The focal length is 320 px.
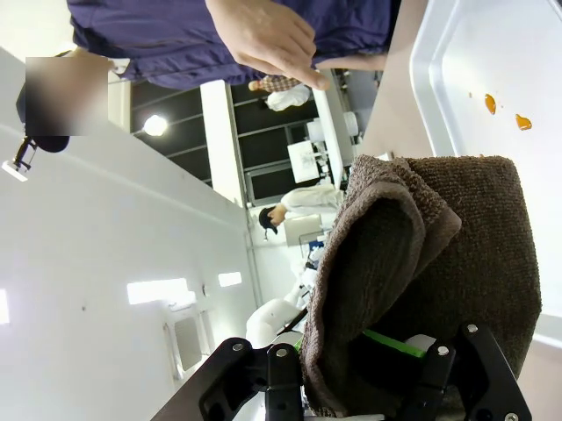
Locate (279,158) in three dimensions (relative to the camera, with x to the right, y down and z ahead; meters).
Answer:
(0.064, -1.280, 6.561)

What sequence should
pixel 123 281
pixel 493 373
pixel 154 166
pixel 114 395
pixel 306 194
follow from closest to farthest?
pixel 493 373, pixel 114 395, pixel 123 281, pixel 306 194, pixel 154 166

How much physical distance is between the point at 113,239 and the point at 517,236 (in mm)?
2653

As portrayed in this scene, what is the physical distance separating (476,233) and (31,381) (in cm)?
196.2

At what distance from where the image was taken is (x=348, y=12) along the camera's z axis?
1.560ft

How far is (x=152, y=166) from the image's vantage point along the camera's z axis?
325.7 centimetres

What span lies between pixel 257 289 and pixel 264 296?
17.7 centimetres

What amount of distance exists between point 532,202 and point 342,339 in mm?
253

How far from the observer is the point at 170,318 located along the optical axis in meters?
2.913

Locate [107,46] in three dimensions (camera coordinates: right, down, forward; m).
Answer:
(-0.342, -0.350, 0.519)

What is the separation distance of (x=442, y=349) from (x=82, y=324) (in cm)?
223.7

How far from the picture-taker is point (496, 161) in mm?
118

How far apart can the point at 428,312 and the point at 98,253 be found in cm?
244.1

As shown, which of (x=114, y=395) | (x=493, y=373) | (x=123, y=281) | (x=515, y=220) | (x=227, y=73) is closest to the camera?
(x=493, y=373)

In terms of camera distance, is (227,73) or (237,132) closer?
(227,73)

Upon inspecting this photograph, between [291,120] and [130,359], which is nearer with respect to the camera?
[130,359]

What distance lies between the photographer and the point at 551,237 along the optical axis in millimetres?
204

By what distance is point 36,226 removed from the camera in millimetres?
1553

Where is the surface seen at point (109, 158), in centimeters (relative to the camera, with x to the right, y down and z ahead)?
(-144.7, -53.4, 248.5)

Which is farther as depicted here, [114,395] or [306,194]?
[306,194]

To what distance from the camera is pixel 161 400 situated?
2337 mm

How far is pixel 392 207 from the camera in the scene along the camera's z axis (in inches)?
3.87

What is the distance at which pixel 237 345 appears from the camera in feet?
0.362
